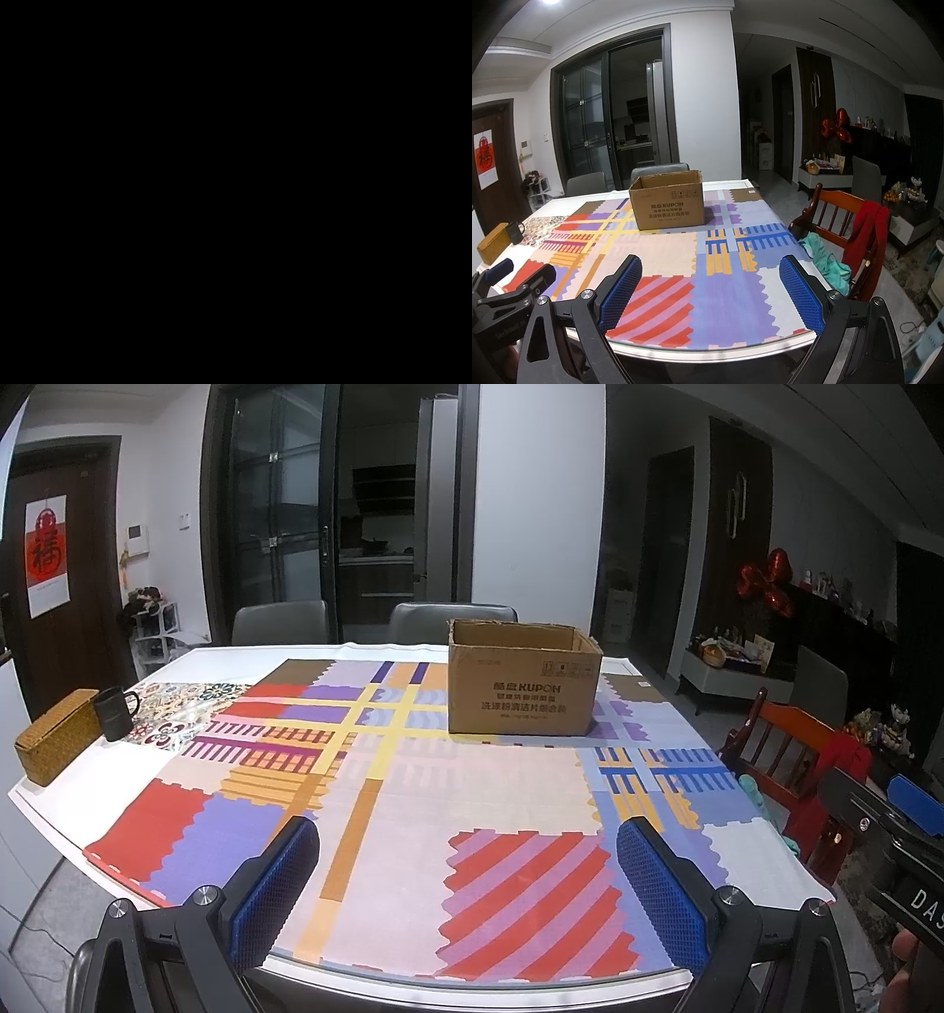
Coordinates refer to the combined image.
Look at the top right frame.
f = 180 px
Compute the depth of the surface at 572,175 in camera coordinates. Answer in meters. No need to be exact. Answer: 1.80m
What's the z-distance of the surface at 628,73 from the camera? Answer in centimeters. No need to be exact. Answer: 274cm
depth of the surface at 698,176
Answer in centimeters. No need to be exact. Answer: 66cm
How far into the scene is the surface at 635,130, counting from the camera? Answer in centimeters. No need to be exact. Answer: 359cm
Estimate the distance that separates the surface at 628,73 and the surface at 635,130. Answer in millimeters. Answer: 1319mm
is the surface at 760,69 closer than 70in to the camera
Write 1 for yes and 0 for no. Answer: 0
